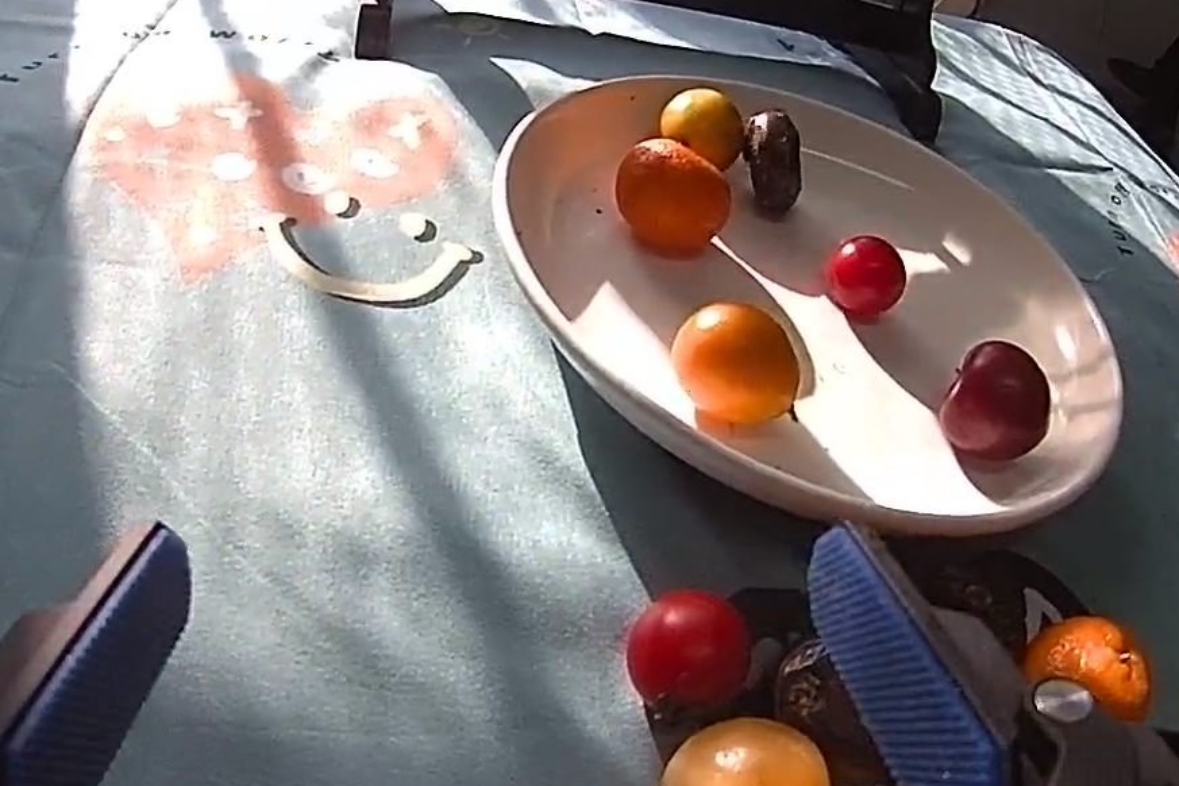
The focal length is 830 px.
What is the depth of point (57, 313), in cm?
23.4
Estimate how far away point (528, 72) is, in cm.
40.3
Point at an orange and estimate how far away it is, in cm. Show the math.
Location: (673, 197)
Endpoints: (626, 152), (712, 238)
Apparent size = sqrt((712 - 626)^2 + (238 - 152)^2) = 122 px
True size ≈ 4.5 cm
Distance from the camera = focal length * true size / apparent size = 830 * 4.5 / 122 = 30.6 cm
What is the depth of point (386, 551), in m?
0.20
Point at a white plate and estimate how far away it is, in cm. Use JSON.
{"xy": [860, 454], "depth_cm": 24.3}
